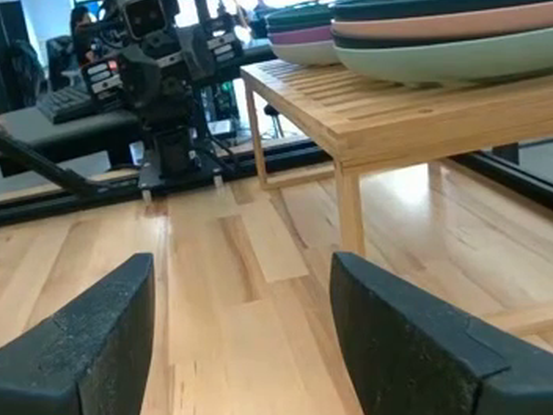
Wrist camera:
does the camera sit more than 50 in from the point at (101, 104)
True or false?
=> false
Is the point at (512, 49) less than 20 in from the camera? True or false?
=> true
Looking from the camera, how much further away is the point at (140, 7) than the point at (115, 360)?
=> 19.1 in
Depth of the point at (197, 250) from the viewer?
=> 22.2 in
